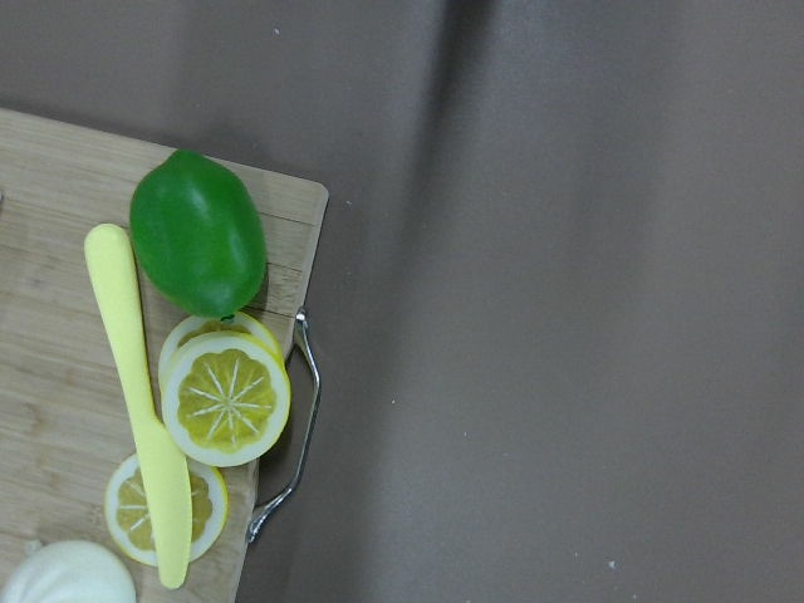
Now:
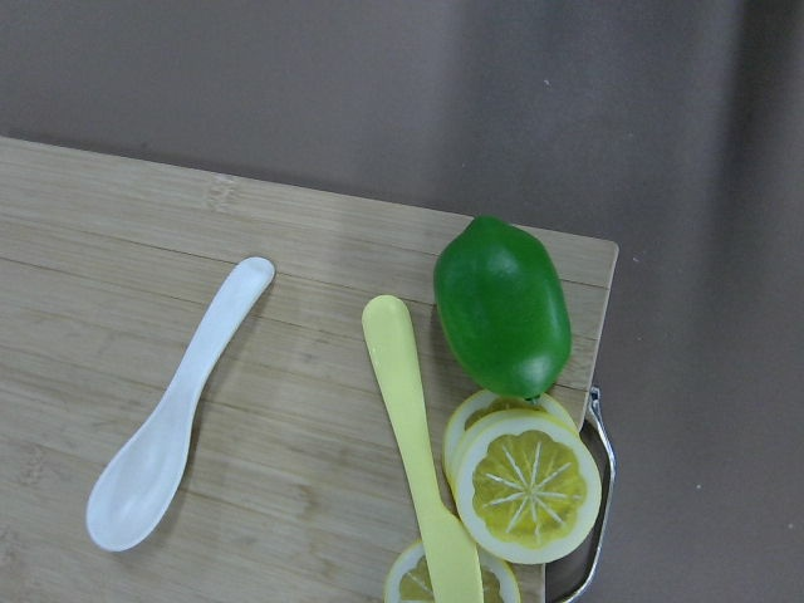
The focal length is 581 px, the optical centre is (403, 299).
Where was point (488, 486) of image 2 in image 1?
[192, 399]
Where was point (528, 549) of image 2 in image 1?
[224, 454]
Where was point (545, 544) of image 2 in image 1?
[240, 449]
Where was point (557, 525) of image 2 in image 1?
[250, 432]
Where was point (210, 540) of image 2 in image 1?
out of view
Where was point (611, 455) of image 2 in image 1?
[317, 374]
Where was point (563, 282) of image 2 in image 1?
[269, 217]
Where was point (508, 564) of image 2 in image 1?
[217, 470]
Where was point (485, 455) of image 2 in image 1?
[190, 371]
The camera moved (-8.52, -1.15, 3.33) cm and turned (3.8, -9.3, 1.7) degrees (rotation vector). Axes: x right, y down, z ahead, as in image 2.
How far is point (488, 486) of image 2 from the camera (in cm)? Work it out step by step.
In image 1: (192, 399)
Lens distortion: small
Corrected for the turn = (192, 399) rotated by (-3.8, 9.3, -1.7) degrees = (295, 439)
Parallax in x = 295 - 488 = -193 px
Pixels from centre = 295 - 403 = -108 px
Depth = (focal length · move right - pixels from centre · move ahead) / parallax = (581 · (-8.52) - (-108) · 3.33) / (-193) = (-4950.12 - (-359.64)) / (-193) = -4590.48 / (-193) = 23.8 cm
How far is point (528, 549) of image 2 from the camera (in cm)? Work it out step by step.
In image 1: (224, 454)
Lens distortion: small
Corrected for the turn = (224, 454) rotated by (-3.8, 9.3, -1.7) degrees = (326, 494)
Parallax in x = 326 - 528 = -202 px
Pixels from centre = 326 - 403 = -77 px
Depth = (focal length · move right - pixels from centre · move ahead) / parallax = (581 · (-8.52) - (-77) · 3.33) / (-202) = (-4950.12 - (-256.41)) / (-202) = -4693.71 / (-202) = 23.2 cm
